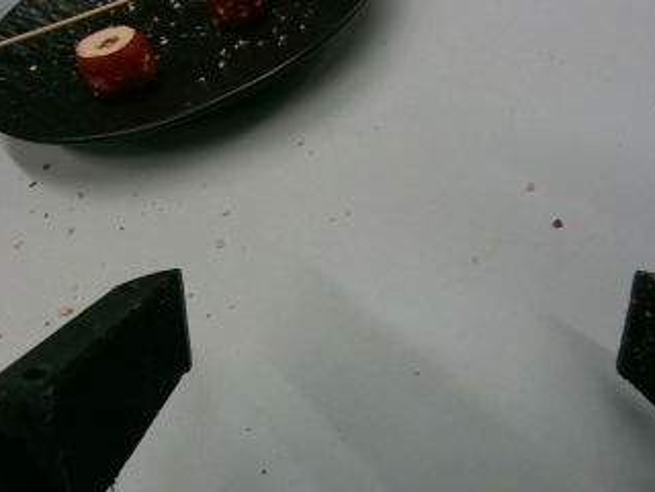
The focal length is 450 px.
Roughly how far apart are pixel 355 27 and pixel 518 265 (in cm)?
14.3

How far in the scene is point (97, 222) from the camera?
0.579 ft

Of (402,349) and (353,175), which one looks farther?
(353,175)

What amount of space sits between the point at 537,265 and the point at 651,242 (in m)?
0.031

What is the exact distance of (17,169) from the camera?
0.210m

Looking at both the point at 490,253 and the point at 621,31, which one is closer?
the point at 490,253

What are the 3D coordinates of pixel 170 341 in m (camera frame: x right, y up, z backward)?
(-0.028, -0.017, -0.084)

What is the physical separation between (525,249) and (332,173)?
7.1 centimetres

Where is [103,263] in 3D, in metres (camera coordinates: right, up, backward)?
(-0.079, -0.006, -0.164)

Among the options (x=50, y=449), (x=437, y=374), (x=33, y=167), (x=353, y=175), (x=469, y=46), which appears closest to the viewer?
(x=50, y=449)

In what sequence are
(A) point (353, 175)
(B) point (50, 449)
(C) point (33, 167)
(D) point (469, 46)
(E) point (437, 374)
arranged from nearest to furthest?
(B) point (50, 449), (E) point (437, 374), (A) point (353, 175), (D) point (469, 46), (C) point (33, 167)

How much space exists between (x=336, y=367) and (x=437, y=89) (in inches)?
4.46

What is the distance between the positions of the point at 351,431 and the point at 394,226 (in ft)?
0.203

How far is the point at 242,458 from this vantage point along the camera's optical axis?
11.3cm

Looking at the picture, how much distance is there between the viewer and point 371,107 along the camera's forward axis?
0.173m

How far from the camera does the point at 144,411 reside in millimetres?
75

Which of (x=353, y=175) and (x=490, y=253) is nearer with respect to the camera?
(x=490, y=253)

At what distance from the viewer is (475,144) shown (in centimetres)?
14.9

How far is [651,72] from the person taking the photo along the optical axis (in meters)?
0.146

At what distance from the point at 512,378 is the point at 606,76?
0.381ft

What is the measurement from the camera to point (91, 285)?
0.159 meters

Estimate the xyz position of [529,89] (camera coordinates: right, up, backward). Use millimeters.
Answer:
(74, 57, -156)

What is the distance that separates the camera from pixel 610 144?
5.30 inches
